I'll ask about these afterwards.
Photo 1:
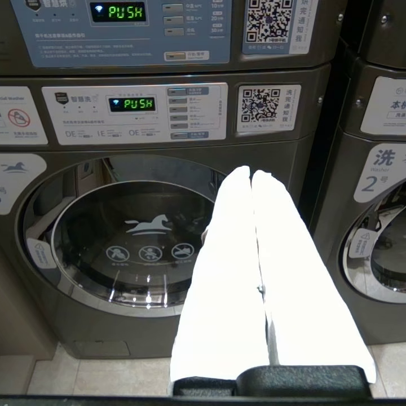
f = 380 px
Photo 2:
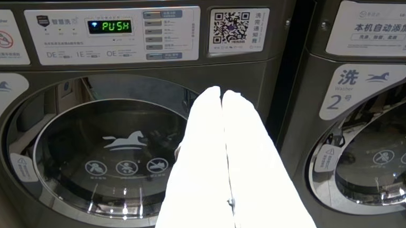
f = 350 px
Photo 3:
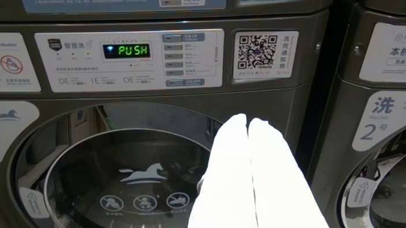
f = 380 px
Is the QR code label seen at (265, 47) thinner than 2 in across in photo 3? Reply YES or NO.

NO

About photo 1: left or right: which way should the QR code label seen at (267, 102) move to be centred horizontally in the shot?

Left

